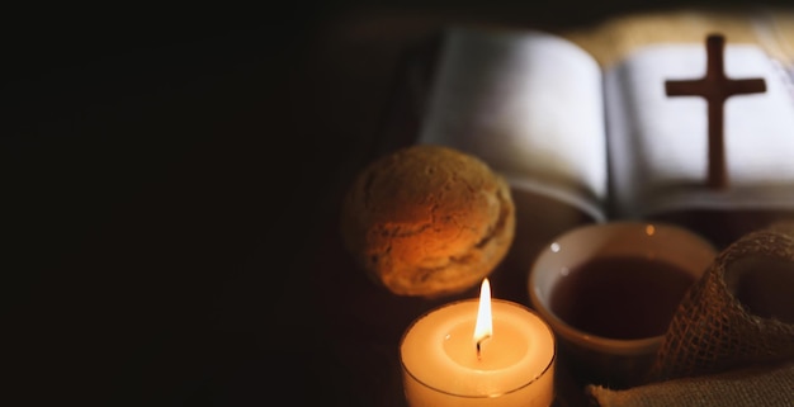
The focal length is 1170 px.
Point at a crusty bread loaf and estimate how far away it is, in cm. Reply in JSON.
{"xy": [428, 221], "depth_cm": 48.8}
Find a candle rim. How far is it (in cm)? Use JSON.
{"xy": [492, 394], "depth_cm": 41.7}
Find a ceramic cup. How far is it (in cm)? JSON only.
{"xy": [615, 294], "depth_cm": 50.6}
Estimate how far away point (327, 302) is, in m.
0.535
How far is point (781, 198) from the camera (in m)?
0.539
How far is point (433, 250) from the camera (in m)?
0.489
